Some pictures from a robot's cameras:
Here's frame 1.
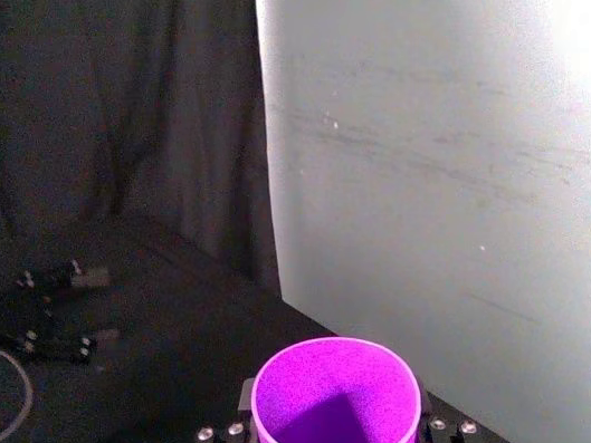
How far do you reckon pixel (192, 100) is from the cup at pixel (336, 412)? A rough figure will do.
approx 83 cm
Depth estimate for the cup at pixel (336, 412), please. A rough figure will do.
Estimated at 16 cm.
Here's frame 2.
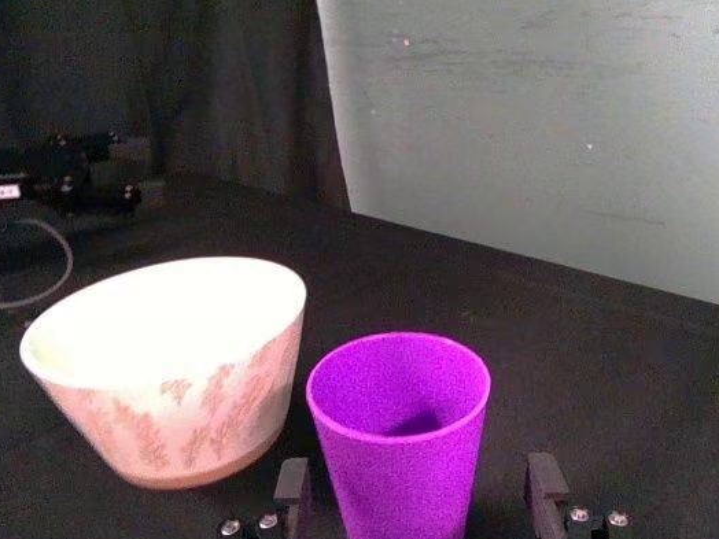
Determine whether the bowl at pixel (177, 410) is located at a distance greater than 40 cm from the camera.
No.
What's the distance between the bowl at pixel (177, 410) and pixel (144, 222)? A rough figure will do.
My estimate is 51 cm.
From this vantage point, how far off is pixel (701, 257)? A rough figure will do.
Looks like 65 cm.
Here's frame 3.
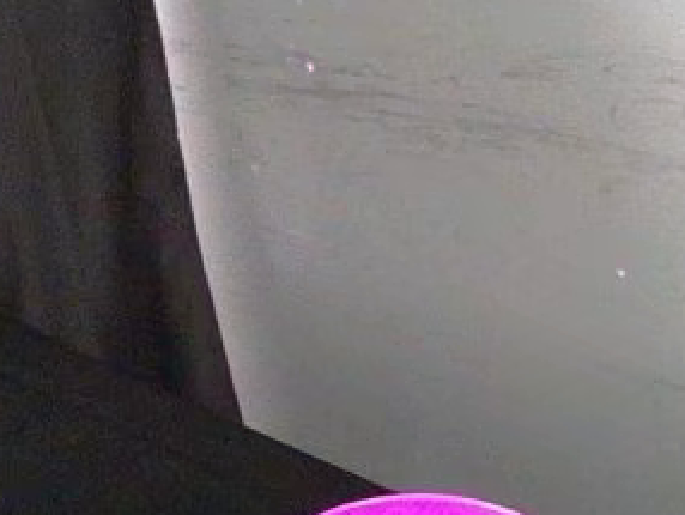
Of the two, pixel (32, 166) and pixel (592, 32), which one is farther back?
Pixel (32, 166) is further.
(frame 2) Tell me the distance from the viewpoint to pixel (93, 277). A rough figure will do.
Its depth is about 53 cm.
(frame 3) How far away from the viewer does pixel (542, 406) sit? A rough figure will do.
85 cm, roughly.
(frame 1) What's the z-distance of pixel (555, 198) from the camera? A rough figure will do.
59 cm or so.
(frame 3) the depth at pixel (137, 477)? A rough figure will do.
About 60 cm.
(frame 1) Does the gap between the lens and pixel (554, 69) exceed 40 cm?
Yes.
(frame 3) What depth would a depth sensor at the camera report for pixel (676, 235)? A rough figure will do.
Roughly 71 cm from the viewpoint.
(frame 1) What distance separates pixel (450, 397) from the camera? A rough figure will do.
82 cm from the camera.
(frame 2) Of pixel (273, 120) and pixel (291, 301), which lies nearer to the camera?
I'd say pixel (291, 301).
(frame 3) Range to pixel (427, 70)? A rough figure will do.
That's 81 cm.
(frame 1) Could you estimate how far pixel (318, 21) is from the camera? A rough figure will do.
It's roughly 80 cm from the lens.
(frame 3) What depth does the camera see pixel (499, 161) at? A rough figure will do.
79 cm, roughly.
